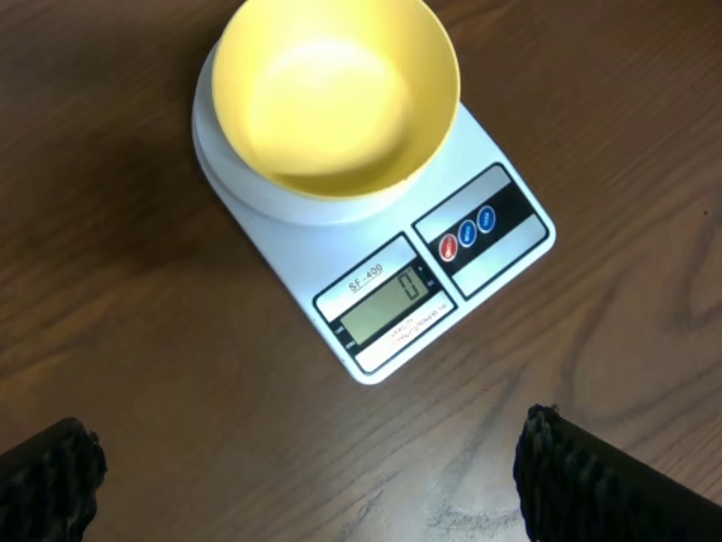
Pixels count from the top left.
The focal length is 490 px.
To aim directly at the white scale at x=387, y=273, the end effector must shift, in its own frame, down.
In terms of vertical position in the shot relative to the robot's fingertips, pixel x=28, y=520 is further down.
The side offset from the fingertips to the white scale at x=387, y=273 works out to 4.5 cm right.
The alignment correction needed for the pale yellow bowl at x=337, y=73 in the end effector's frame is 1.7 cm right and 5.1 cm up.
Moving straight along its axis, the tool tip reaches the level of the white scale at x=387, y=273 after 18.3 cm.
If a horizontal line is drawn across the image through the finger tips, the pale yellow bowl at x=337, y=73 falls above it.
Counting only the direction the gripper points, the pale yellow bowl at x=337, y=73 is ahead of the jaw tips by 23.1 cm.
